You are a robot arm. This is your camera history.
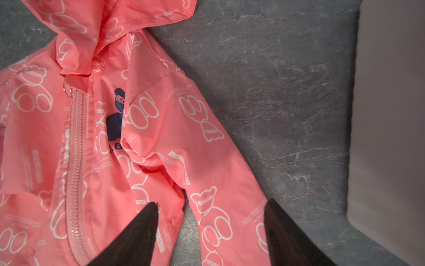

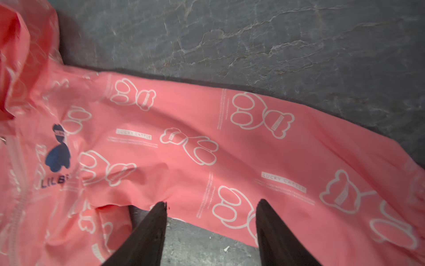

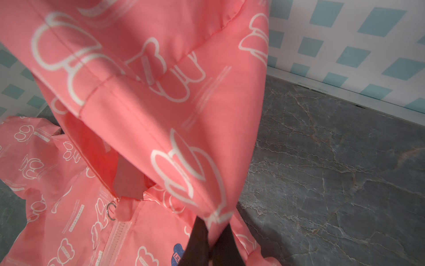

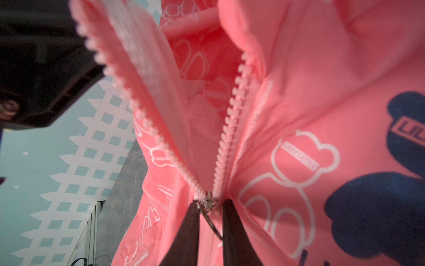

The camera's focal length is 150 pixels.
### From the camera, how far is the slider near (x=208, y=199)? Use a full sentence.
The camera is separated from the slider near (x=208, y=199) by 3.7 in.

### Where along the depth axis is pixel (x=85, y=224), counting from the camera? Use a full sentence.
The range from the camera to pixel (x=85, y=224) is 20.8 in.

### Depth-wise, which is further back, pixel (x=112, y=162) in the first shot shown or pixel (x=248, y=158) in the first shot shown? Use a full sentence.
Seen from the camera, of pixel (x=112, y=162) in the first shot shown and pixel (x=248, y=158) in the first shot shown the further one is pixel (x=248, y=158) in the first shot shown.

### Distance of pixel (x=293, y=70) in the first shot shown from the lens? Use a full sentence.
Pixel (x=293, y=70) in the first shot shown has a depth from the camera of 9.1 in.

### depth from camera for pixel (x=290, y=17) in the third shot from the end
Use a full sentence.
From the lens, pixel (x=290, y=17) in the third shot from the end is about 7.2 in away.

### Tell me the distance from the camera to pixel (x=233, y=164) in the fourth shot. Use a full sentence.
Pixel (x=233, y=164) in the fourth shot has a depth from the camera of 3.6 in.

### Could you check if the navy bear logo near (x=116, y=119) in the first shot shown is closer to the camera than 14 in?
Yes.

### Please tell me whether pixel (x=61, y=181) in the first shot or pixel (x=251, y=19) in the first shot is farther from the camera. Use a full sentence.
Looking at pixel (x=61, y=181) in the first shot and pixel (x=251, y=19) in the first shot, the one further back is pixel (x=251, y=19) in the first shot.

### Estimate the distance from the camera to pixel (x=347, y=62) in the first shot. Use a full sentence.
The scene depth at pixel (x=347, y=62) in the first shot is 9.0 in.

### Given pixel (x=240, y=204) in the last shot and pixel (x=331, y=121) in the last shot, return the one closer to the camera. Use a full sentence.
Comparing pixel (x=240, y=204) in the last shot with pixel (x=331, y=121) in the last shot, the nearer to the camera is pixel (x=331, y=121) in the last shot.

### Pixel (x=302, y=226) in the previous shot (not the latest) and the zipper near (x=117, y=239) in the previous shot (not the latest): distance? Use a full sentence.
The Euclidean distance from pixel (x=302, y=226) in the previous shot (not the latest) to the zipper near (x=117, y=239) in the previous shot (not the latest) measures 10.6 in.

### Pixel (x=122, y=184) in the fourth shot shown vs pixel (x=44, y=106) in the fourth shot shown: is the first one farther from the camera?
Yes.

